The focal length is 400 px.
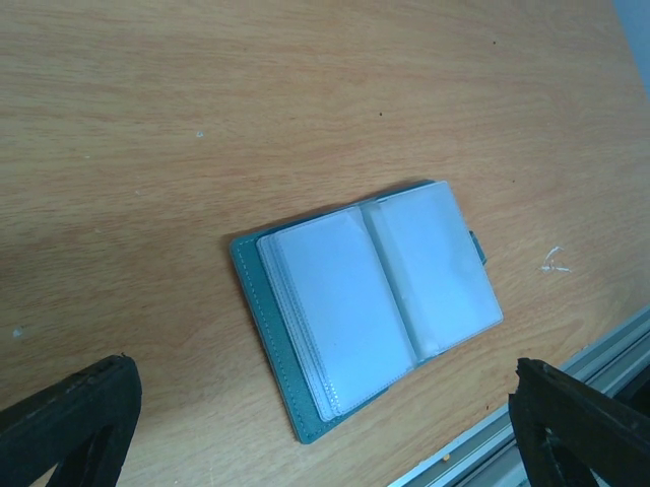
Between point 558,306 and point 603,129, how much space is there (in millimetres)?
256

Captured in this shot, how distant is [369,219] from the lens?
22.9 centimetres

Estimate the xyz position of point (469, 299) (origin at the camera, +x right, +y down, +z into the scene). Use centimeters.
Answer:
(8.9, 3.6, 23.8)

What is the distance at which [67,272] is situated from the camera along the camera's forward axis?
15.7 cm

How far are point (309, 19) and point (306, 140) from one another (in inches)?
3.45

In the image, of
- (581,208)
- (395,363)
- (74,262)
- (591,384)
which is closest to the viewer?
(74,262)

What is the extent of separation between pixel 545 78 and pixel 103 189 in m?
0.425

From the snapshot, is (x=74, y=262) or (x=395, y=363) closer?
(x=74, y=262)

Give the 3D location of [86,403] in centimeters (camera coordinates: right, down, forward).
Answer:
(-4.5, 3.1, 7.5)

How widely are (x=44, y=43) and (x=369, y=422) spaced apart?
0.237 m

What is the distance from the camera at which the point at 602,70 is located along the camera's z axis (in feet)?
1.601

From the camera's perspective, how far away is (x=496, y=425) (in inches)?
10.93

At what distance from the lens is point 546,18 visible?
0.439 m

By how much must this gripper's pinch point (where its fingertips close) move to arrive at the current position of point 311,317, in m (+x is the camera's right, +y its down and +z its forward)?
(-0.006, 0.003, 0.098)

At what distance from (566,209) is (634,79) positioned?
1.059ft

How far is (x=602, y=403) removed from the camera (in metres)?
0.070

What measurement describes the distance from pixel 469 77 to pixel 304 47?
16.2cm

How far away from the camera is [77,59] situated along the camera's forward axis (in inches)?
6.98

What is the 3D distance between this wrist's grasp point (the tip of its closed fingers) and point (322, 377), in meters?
0.101

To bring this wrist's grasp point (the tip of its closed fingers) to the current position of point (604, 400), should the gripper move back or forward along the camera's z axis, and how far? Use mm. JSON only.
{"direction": "back", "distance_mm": 24}

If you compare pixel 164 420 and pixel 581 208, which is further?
pixel 581 208

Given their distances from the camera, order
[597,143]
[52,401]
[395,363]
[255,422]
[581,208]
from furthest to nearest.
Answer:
[597,143], [581,208], [395,363], [255,422], [52,401]

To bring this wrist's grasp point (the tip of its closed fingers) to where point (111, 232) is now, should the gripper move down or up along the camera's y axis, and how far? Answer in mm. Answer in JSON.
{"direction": "up", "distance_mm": 37}

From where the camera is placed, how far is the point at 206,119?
0.203 m

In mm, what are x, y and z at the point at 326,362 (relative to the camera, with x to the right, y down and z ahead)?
(2, 59, 192)

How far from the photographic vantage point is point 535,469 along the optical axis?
0.083 m

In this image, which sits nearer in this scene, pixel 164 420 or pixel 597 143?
pixel 164 420
